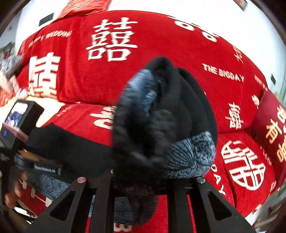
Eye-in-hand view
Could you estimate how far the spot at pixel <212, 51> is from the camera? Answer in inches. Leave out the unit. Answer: 16.2
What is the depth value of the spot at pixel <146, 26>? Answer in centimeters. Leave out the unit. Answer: 37.5
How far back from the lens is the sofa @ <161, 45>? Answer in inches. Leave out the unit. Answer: 15.9
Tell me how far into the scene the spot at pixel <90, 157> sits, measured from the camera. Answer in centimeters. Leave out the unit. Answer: 23.4
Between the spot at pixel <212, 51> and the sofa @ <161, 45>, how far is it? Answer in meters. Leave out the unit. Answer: 0.297
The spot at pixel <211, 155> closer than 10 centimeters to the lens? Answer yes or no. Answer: Yes.
